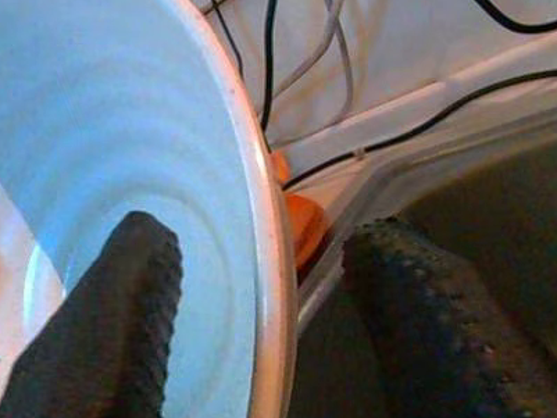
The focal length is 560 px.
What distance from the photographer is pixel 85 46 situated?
5.73 inches

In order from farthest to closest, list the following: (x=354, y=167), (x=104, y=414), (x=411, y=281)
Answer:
(x=354, y=167) → (x=411, y=281) → (x=104, y=414)

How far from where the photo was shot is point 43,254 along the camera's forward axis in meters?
0.182

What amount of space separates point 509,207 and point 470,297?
1.146 ft

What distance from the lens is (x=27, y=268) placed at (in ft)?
0.594

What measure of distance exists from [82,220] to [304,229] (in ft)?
0.768

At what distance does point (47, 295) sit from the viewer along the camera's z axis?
0.179 meters

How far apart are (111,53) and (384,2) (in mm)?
372

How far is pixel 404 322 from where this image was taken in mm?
80

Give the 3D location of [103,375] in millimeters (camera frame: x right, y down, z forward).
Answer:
(-19, 18, 61)

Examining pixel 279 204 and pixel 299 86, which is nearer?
pixel 279 204

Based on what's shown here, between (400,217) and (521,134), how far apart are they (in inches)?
3.97

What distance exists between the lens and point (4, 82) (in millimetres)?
161

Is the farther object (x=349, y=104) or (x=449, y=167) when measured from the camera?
(x=349, y=104)

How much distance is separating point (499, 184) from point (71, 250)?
0.309 metres

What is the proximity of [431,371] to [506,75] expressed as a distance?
17.07 inches

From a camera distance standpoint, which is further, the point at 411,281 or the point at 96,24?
the point at 96,24

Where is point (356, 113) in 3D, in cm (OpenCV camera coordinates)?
(7.4, -9.3, 54.2)

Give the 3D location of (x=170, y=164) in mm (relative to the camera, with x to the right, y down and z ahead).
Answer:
(-30, -12, 153)

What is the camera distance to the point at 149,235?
3.61 inches

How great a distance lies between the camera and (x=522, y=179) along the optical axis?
38.8 centimetres

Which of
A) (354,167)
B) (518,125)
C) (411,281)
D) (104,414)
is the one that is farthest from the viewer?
(354,167)

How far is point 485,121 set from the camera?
1.478 feet
